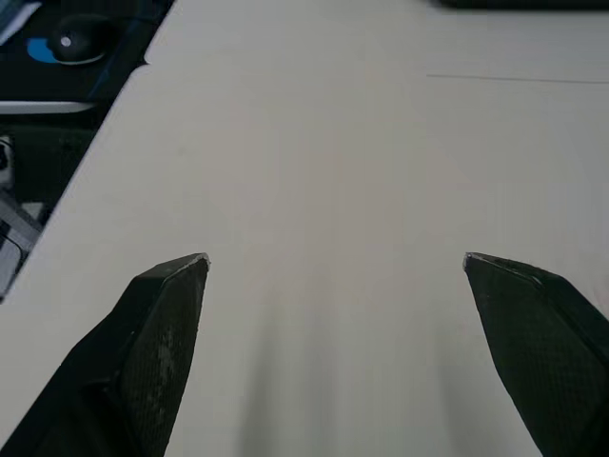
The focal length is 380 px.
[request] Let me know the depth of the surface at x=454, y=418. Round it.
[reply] 13 centimeters.
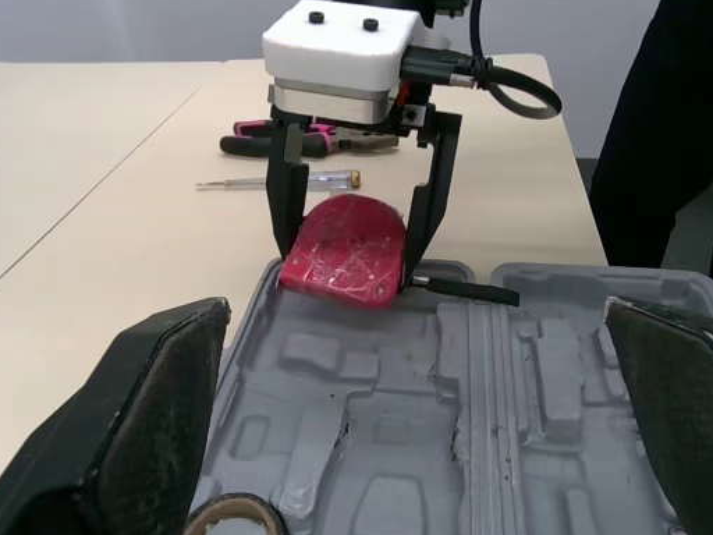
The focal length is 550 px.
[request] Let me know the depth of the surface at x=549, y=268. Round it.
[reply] 30 centimeters.
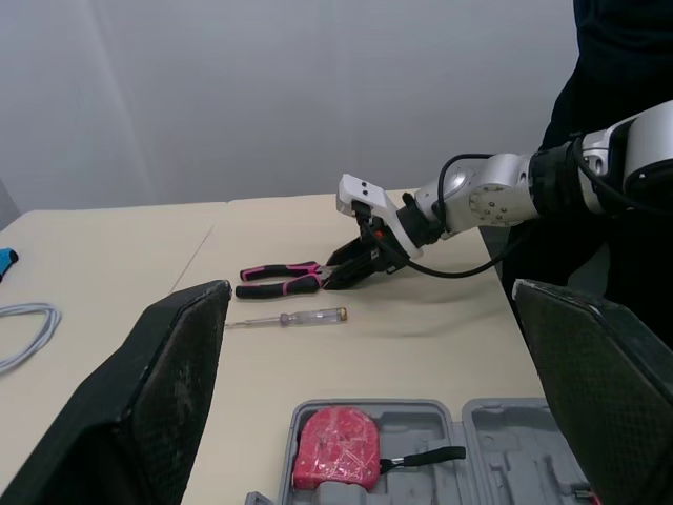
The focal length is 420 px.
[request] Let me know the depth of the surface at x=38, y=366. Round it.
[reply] 41 centimeters.
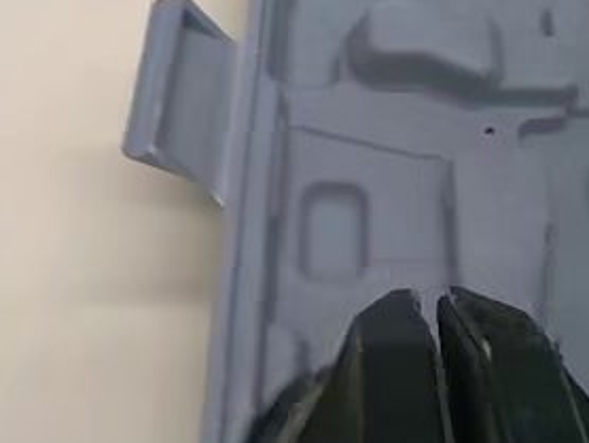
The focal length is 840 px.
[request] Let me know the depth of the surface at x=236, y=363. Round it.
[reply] 14 centimeters.
